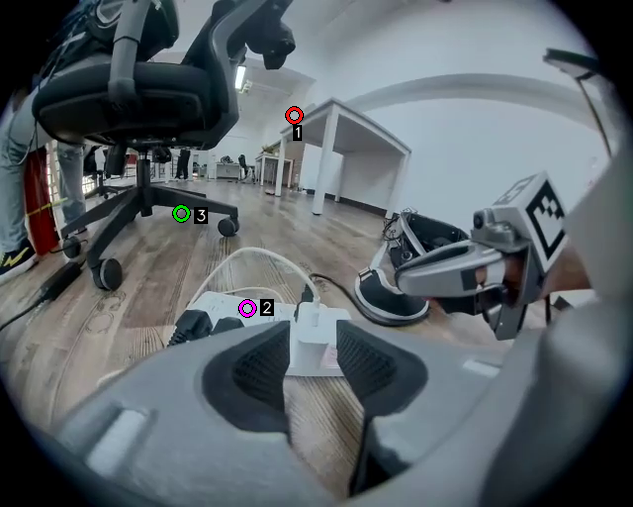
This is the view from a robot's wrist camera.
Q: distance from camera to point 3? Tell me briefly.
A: About 2.0 feet.
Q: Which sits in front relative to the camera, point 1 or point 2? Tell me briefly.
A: Point 2.
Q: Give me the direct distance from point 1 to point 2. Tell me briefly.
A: Roughly 15.8 feet in a straight line.
